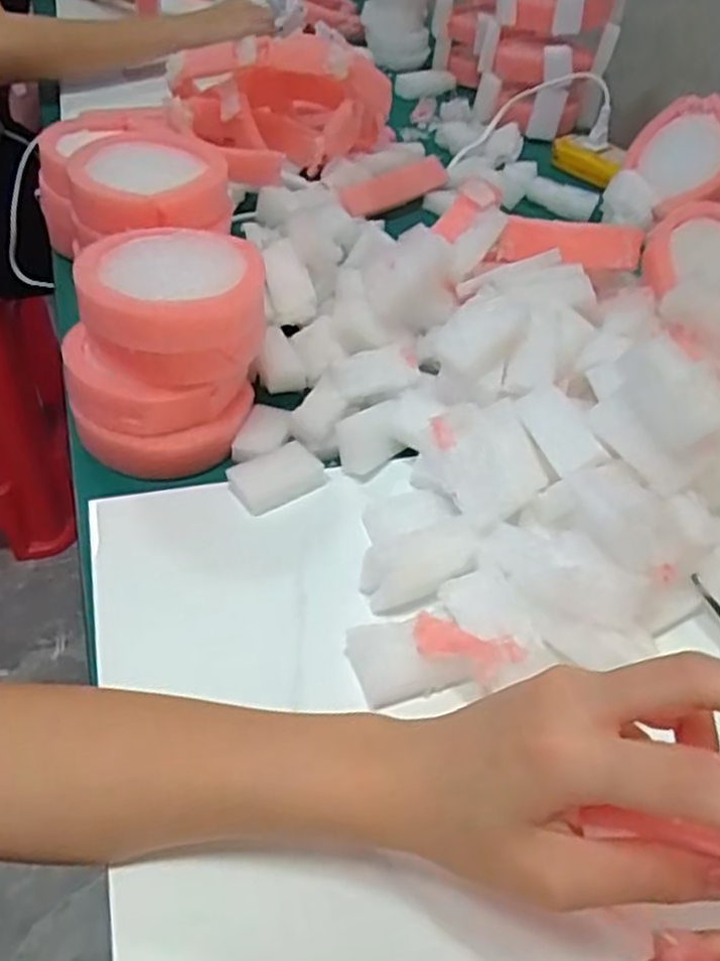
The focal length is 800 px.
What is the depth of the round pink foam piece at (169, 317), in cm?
43.8
